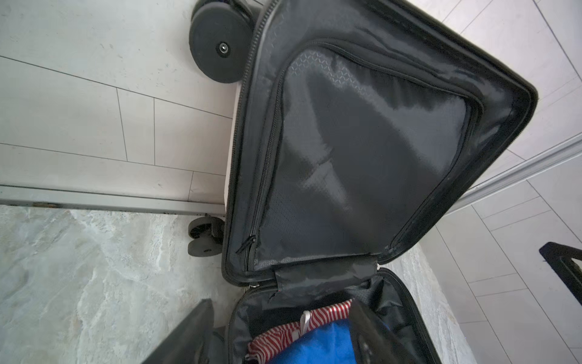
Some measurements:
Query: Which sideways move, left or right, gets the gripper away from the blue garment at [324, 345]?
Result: left
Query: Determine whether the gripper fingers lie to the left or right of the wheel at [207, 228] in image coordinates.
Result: right
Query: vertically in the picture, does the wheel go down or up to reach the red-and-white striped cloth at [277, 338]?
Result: down
